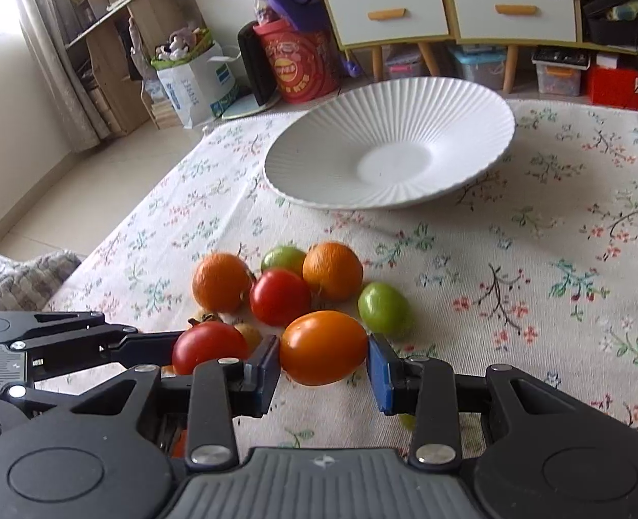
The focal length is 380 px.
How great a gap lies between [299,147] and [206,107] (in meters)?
1.377

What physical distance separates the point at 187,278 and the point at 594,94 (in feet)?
3.806

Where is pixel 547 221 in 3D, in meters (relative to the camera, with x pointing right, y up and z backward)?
(0.156, 0.025, -0.226)

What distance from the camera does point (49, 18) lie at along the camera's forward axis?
1409mm

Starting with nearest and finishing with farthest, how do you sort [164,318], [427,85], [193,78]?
[164,318], [427,85], [193,78]

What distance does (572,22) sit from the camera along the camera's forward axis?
708mm

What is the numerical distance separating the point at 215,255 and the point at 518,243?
0.650 ft

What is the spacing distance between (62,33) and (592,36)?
249.9 cm

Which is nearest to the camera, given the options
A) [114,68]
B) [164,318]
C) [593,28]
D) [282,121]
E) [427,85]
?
[164,318]

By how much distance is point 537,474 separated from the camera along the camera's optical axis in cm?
4.4

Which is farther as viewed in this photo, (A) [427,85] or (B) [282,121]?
(B) [282,121]

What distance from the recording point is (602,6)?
2.019 feet

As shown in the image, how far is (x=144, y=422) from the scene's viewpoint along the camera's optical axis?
0.224 ft

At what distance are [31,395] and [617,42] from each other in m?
1.252

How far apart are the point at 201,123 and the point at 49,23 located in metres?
1.248

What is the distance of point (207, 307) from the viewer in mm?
244

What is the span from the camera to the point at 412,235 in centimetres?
25.3

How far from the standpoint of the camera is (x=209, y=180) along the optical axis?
413mm

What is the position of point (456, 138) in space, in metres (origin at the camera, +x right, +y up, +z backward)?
(0.112, 0.099, -0.287)

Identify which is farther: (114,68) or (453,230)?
(114,68)

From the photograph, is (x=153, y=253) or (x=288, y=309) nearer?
(x=288, y=309)

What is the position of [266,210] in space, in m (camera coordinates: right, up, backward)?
(-0.046, 0.043, -0.331)

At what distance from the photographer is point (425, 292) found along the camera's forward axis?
0.218 metres
